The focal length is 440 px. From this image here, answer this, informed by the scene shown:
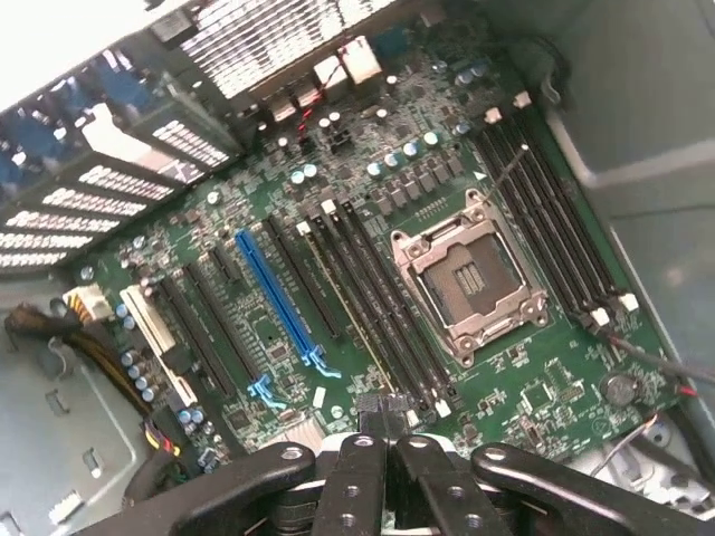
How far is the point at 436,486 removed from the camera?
86 mm

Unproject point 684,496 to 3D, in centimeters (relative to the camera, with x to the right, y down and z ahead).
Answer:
(23.5, 16.0, 31.2)

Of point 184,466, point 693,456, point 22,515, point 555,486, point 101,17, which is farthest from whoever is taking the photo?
point 693,456

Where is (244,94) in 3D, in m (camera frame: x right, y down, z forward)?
(-0.065, -0.104, 0.254)

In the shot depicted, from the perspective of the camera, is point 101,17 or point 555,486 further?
point 101,17

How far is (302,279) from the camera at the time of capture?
0.288 metres

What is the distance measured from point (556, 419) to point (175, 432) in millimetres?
258

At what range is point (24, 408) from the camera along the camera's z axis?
223 millimetres

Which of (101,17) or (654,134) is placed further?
(654,134)

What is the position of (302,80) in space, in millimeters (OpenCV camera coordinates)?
(-34, -120, 272)

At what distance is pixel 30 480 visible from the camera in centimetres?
20.6

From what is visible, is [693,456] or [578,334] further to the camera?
[693,456]

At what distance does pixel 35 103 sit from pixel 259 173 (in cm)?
13.8

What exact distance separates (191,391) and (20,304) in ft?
0.352

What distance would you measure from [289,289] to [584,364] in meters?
0.206

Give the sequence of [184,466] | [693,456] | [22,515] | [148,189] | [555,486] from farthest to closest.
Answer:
1. [693,456]
2. [184,466]
3. [148,189]
4. [22,515]
5. [555,486]

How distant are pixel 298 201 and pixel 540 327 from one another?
0.183 metres

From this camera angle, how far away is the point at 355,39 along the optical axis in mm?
258

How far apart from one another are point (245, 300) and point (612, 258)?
24.9 cm

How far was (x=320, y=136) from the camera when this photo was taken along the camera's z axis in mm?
290

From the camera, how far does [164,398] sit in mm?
302

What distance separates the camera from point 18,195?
186 millimetres

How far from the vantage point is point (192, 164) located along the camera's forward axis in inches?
10.19
